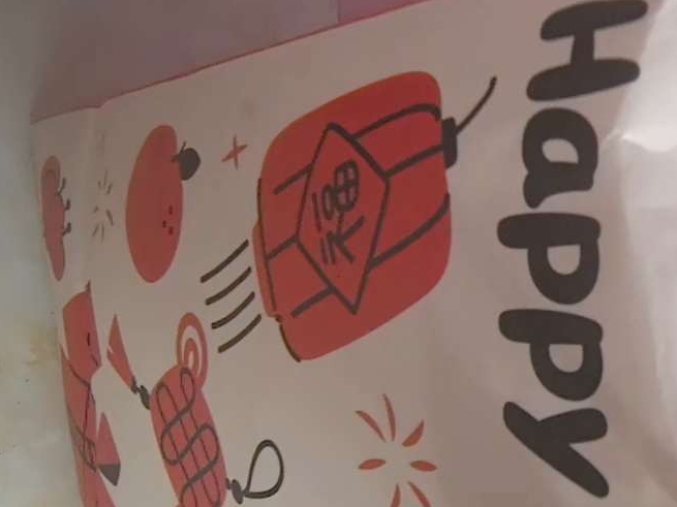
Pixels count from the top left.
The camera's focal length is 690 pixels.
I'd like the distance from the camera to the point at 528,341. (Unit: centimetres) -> approx. 10.1 cm
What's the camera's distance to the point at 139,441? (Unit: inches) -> approx. 9.2 in
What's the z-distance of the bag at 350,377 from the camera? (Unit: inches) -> approx. 5.5 in
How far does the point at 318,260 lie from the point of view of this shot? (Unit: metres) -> approx. 0.148 m
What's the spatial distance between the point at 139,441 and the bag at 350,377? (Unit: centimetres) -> approx. 11.3 cm
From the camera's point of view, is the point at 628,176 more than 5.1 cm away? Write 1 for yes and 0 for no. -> 1
